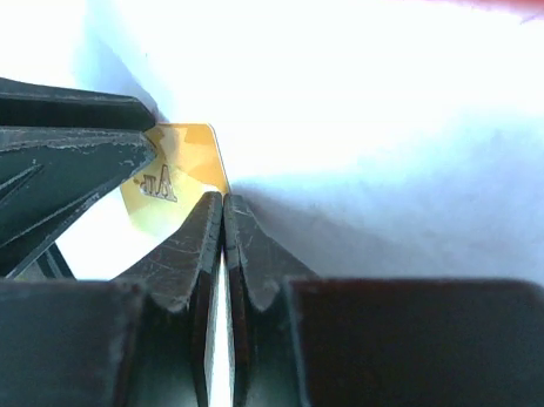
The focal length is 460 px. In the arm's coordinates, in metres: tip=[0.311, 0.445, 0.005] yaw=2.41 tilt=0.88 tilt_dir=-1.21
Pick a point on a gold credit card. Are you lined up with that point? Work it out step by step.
Gold credit card: pixel (160, 196)
Spot straight below the gripper: (230, 199)
Error right in the picture ≈ -0.040 m
Error up in the picture ≈ -0.020 m
Picture right, in the arm's axes = (cos(yaw), sin(yaw)) = (cos(2.41), sin(2.41)) = (-0.744, 0.668)
Picture up, in the arm's axes = (-sin(yaw), cos(yaw)) = (-0.668, -0.744)
Move = error right * picture right + error up * picture up = -0.040 * (-0.744, 0.668) + (-0.020) * (-0.668, -0.744) = (0.043, -0.012) m
Target = tip + move = (0.311, 0.445) + (0.043, -0.012) = (0.354, 0.433) m
Distance to move = sqrt(0.043^2 + (-0.012)^2) = 0.045 m
Lined up (within 0.02 m)? 0.045 >= 0.02, so no
